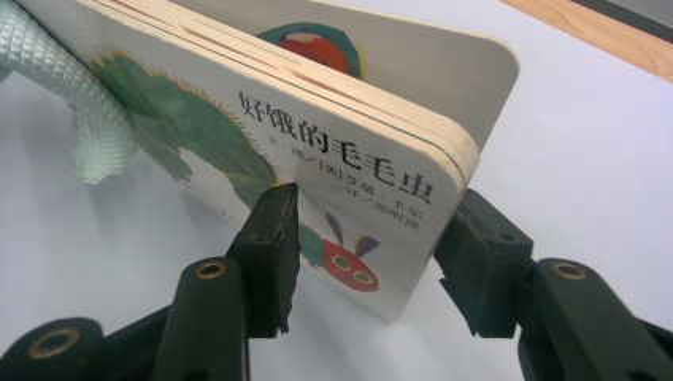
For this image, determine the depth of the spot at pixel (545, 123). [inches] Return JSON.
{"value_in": 9.3}
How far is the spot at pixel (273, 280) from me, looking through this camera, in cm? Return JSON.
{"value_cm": 7.3}
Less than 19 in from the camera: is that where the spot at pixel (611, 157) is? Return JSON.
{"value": true}
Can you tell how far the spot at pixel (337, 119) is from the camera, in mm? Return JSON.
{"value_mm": 68}
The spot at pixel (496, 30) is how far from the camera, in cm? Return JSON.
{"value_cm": 30.3}
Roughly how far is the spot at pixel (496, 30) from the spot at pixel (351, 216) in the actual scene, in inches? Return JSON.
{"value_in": 11.5}
